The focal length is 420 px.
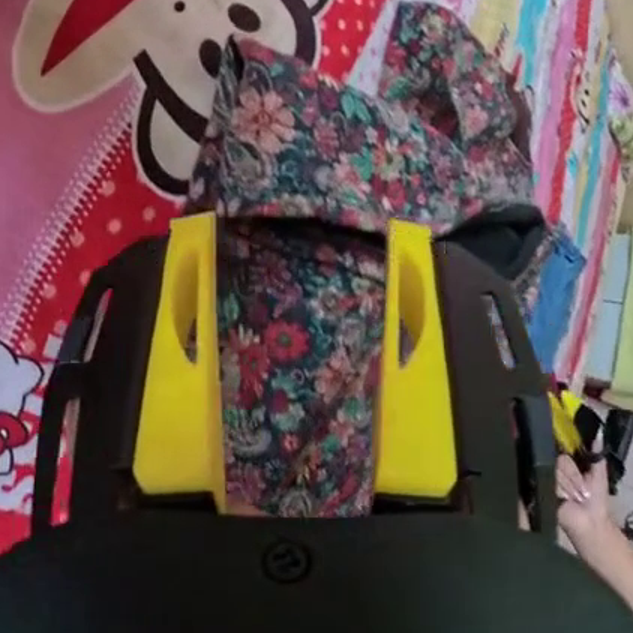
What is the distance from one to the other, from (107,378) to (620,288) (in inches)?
84.11

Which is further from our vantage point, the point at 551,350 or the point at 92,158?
the point at 551,350

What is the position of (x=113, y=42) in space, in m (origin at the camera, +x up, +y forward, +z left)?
(0.122, 0.154, 0.095)

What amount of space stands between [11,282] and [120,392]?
0.421ft

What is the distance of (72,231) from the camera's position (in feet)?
0.561

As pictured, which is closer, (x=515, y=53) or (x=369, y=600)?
(x=369, y=600)

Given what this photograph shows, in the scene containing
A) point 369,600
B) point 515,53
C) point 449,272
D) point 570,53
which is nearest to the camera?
point 369,600

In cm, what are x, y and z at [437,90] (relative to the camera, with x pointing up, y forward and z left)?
(17.5, 29.6, -9.8)

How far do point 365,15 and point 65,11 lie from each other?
20.5cm

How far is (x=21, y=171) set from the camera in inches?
5.79

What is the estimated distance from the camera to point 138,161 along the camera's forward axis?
0.182 metres

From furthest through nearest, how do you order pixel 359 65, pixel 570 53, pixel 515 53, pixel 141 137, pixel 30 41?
pixel 570 53
pixel 515 53
pixel 359 65
pixel 141 137
pixel 30 41

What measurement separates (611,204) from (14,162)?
1398 mm

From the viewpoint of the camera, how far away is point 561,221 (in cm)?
69.7

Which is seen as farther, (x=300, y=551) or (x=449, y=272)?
(x=449, y=272)

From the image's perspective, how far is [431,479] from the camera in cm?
6.9

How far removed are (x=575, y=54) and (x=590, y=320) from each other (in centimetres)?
72.4

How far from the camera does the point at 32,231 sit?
15.8 centimetres

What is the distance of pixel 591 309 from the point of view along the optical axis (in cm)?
107.2

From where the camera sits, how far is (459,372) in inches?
3.26

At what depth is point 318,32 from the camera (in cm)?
22.9

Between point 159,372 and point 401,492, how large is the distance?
0.049 meters

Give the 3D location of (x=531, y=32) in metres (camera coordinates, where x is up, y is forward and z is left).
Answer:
(0.393, 0.474, -0.319)
